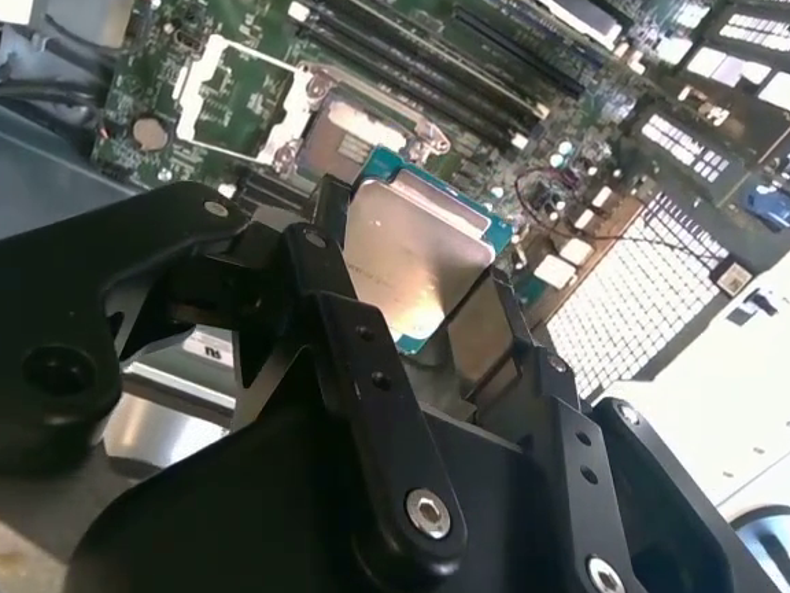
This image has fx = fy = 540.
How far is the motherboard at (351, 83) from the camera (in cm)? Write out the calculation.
Real size ≈ 29.4 cm
Endpoints: (114, 83), (650, 83)
Size in pixels = 650 - 114 = 536 px
Distance = focal length × real size / size in pixels = 540 × 29.4 / 536 = 29.6 cm
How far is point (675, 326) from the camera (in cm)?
26.0
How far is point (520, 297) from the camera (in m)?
0.39
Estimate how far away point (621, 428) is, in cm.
10.7
